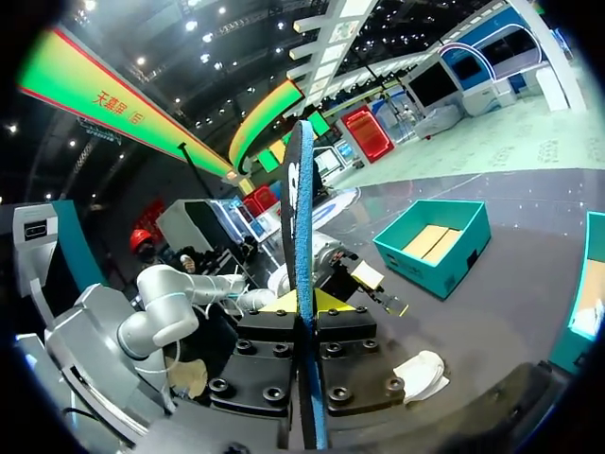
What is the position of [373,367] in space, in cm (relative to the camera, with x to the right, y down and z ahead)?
(2.6, 5.8, 5.9)

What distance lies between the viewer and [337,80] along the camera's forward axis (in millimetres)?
7204

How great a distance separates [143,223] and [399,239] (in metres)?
8.388

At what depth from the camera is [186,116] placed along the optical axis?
522.6cm

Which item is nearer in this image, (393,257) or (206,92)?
(393,257)

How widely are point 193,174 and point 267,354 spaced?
8721 mm

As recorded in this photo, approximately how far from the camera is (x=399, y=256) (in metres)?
0.605

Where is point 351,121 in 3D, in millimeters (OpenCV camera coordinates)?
(1724, -3758, 7066)

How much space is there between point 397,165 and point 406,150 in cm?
117.9

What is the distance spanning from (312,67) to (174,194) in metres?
7.296

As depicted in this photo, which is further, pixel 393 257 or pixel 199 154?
pixel 199 154

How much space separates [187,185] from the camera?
23.245ft

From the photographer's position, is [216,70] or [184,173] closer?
[216,70]

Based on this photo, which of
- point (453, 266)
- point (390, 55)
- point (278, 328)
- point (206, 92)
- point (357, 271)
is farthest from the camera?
point (390, 55)

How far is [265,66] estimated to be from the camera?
17.448ft

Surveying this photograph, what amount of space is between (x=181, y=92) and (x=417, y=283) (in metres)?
6.731

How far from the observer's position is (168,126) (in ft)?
15.744

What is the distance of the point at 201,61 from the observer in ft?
12.007

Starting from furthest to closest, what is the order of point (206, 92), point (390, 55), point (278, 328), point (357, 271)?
1. point (390, 55)
2. point (206, 92)
3. point (357, 271)
4. point (278, 328)

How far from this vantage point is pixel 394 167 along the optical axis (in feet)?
17.252

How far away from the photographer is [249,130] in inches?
281.53

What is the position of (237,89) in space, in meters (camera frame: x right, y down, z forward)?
(-2.411, -4.476, 5.655)

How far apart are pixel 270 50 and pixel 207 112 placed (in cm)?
304.6
